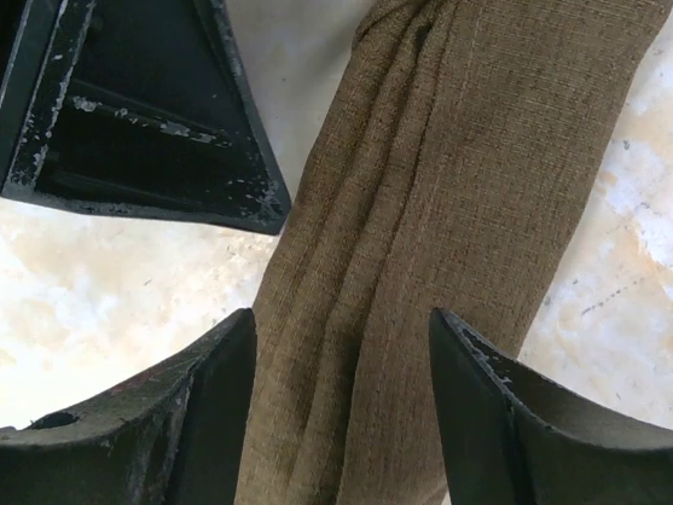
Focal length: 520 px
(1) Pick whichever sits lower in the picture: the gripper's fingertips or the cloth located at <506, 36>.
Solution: The gripper's fingertips
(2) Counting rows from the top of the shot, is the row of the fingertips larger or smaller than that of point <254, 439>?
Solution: Smaller
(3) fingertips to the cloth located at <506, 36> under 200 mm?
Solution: Yes
